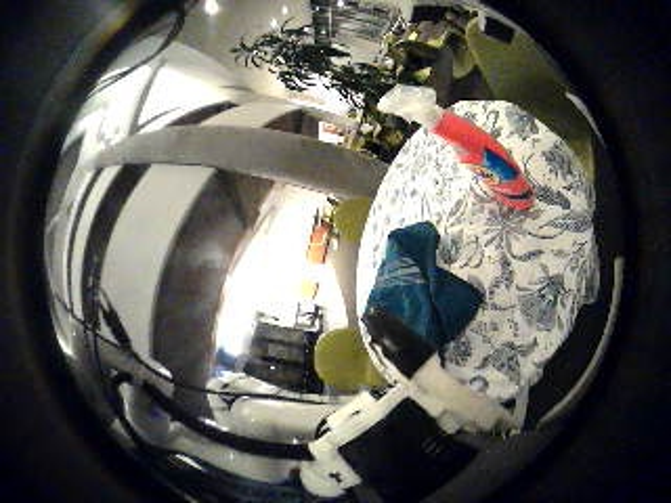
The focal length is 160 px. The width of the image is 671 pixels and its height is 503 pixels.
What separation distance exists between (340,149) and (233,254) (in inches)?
96.64

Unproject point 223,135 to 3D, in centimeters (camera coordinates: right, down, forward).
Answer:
(-132.0, -133.9, 136.8)

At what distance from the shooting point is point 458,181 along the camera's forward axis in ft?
1.063

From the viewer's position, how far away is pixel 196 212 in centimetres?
141.2

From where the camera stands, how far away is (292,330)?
361.5 centimetres

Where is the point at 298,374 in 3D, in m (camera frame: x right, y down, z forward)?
(-0.824, 2.859, 2.978)

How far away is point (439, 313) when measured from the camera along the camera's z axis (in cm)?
28.4

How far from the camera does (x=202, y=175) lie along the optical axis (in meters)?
1.441

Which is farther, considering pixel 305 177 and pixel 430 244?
pixel 305 177

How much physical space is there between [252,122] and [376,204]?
2686 mm

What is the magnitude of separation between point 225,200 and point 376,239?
86.04 inches

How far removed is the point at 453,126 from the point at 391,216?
53.8 cm

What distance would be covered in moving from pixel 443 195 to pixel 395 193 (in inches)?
11.52

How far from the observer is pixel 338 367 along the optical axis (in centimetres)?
97.4

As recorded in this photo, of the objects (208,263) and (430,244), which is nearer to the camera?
(430,244)

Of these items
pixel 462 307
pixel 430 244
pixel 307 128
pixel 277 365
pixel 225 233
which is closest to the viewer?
pixel 462 307

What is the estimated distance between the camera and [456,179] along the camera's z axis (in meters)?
0.330

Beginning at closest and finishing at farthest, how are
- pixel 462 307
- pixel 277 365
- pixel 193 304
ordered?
pixel 462 307 → pixel 193 304 → pixel 277 365

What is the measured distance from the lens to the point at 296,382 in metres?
2.845

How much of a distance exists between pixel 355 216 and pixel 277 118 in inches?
99.72

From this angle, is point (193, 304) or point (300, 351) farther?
point (300, 351)

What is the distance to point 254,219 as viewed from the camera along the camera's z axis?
2991mm

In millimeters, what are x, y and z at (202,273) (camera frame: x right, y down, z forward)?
(-1834, 349, 1787)
